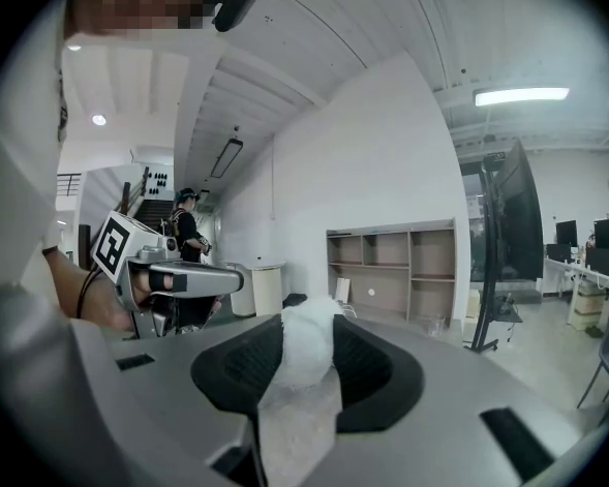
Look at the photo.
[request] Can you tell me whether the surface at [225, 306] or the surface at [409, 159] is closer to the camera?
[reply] That's the surface at [409, 159].
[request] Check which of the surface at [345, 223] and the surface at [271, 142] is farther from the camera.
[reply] Farther: the surface at [271, 142]
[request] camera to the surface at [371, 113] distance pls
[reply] It's 99.2 cm away.
